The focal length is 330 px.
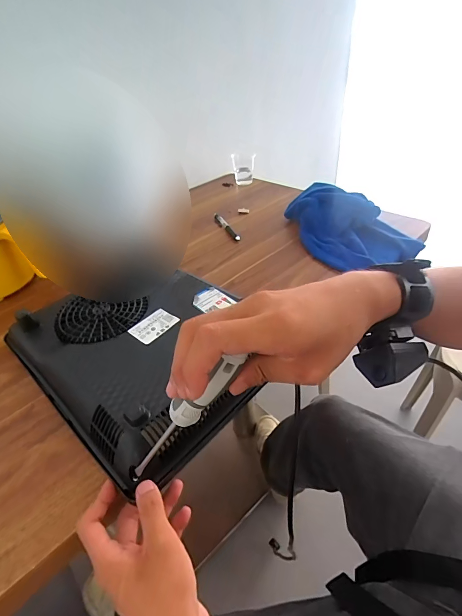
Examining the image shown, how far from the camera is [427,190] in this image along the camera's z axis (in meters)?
1.002

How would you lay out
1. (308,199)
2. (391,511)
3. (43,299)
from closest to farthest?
1. (391,511)
2. (43,299)
3. (308,199)

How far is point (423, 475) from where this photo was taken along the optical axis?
46.6cm

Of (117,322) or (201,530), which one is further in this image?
(201,530)

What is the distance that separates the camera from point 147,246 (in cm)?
82.2

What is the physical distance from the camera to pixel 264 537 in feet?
2.955

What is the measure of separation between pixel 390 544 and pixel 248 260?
1.643ft

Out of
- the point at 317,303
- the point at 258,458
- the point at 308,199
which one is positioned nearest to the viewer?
the point at 317,303

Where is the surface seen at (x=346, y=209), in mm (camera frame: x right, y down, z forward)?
(226, -192, 646)

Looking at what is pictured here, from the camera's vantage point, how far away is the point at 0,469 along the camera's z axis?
34.9cm

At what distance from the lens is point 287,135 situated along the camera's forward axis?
86.5cm

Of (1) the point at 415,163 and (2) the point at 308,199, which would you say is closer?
(2) the point at 308,199

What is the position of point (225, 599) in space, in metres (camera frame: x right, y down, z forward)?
(-0.012, 0.723, 0.822)

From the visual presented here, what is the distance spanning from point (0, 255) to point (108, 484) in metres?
0.453

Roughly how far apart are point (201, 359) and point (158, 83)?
808 mm

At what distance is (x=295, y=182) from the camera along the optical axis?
1.137 m

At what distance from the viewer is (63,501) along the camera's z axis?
31.7 cm

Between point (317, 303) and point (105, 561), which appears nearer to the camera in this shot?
point (317, 303)

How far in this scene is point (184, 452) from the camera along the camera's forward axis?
0.329m

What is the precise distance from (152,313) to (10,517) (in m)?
0.253

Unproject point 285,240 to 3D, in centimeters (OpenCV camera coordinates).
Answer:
(11.2, -14.0, 68.2)

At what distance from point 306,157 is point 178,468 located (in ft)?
3.148

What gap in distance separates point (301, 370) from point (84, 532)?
22.9 cm
